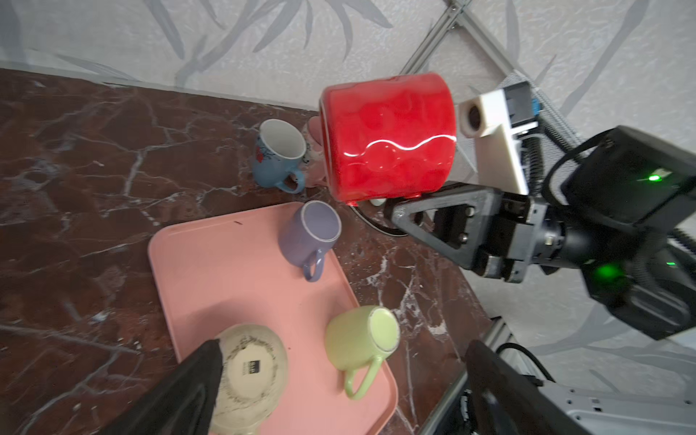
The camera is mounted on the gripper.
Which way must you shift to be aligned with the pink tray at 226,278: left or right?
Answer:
left
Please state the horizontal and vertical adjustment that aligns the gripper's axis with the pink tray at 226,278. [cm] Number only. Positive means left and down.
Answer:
(17.5, 15.1)
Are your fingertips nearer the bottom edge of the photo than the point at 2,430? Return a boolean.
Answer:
false
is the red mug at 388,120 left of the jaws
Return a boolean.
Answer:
false
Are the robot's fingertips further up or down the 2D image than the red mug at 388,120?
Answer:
down
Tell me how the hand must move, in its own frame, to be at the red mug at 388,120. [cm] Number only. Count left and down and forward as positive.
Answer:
(-2.9, -6.9, 10.6)
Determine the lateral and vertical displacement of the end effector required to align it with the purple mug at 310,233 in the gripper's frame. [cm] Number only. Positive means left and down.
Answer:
(5.1, 10.1)
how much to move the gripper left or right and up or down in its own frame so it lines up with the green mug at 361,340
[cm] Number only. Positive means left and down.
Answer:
(-2.3, 20.5)
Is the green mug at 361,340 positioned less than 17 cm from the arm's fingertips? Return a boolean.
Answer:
false
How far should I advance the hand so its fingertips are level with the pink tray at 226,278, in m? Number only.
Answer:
0.226
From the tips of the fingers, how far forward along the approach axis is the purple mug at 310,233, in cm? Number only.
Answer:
26.4
